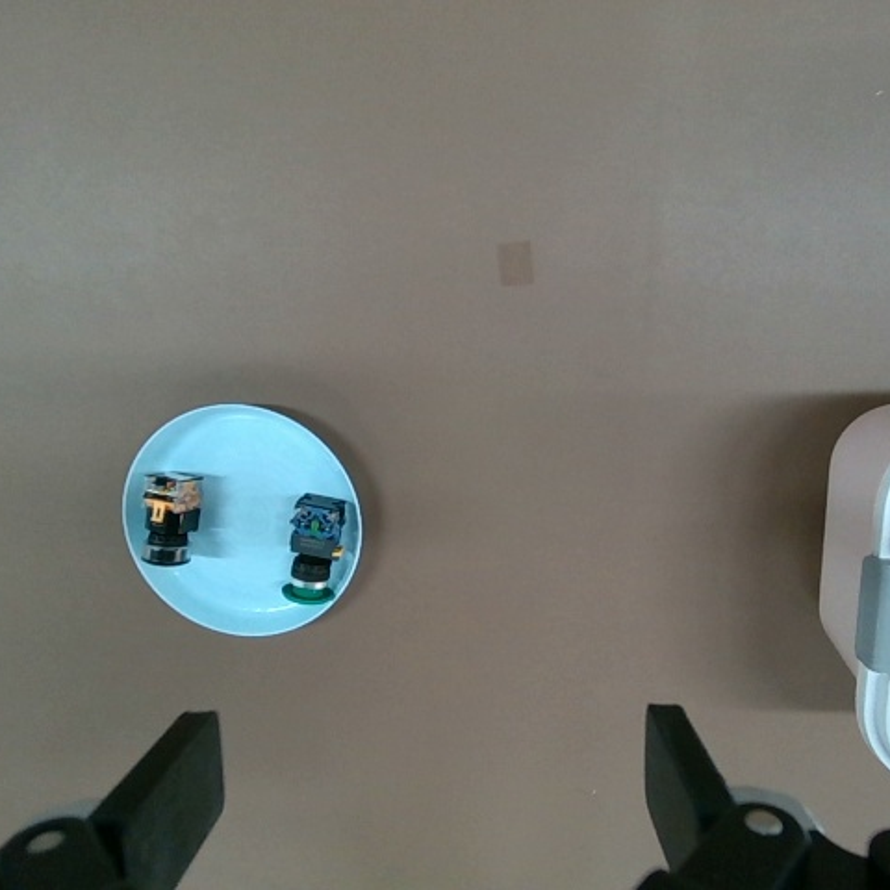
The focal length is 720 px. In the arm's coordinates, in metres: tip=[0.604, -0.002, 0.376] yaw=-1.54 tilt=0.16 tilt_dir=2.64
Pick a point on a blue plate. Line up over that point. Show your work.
Blue plate: at (258, 458)
Where the gripper would land: (511, 423)
Gap right in the picture ≈ -0.191 m
Gap up in the picture ≈ -0.025 m
Picture right, in the arm's axes = (cos(yaw), sin(yaw)) = (cos(-1.54), sin(-1.54)) = (0.031, -1.000)
Picture up, in the arm's axes = (-sin(yaw), cos(yaw)) = (1.000, 0.031)
Move = gap right * picture right + gap up * picture up = -0.191 * (0.031, -1.000) + (-0.025) * (1.000, 0.031) = (-0.031, 0.190) m
New position = tip + move = (0.604, -0.002) + (-0.031, 0.190) = (0.573, 0.188) m
Distance to move = sqrt((-0.031)^2 + 0.190^2) = 0.193 m
Already lined up (within 0.02 m)? 0.193 >= 0.02, so no
